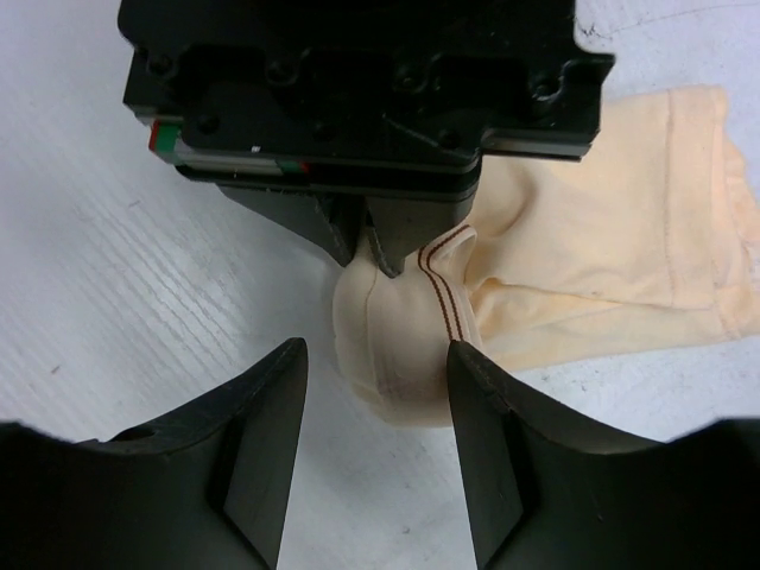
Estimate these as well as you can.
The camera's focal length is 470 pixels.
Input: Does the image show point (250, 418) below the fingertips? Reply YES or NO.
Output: YES
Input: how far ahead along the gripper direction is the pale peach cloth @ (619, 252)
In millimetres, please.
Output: approximately 49 mm
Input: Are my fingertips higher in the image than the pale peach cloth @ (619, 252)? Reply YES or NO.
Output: NO
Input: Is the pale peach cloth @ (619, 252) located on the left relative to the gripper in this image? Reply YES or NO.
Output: NO
